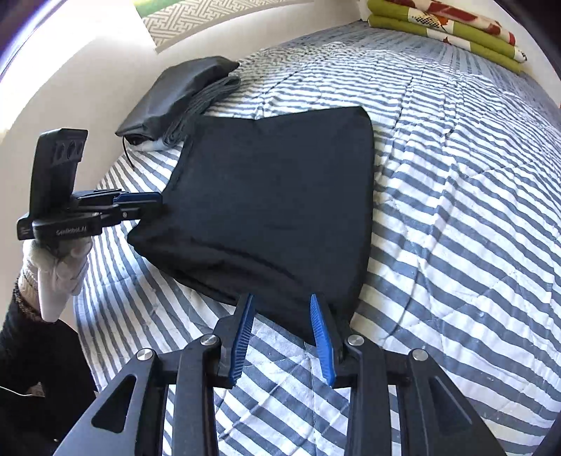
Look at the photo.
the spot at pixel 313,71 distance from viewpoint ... 36 centimeters.
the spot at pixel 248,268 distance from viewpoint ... 17 centimeters.
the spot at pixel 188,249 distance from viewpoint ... 19 centimeters.
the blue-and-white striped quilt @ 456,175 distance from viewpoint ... 15 centimeters.
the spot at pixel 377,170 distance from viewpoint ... 18 centimeters.
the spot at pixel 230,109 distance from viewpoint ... 35 centimeters.
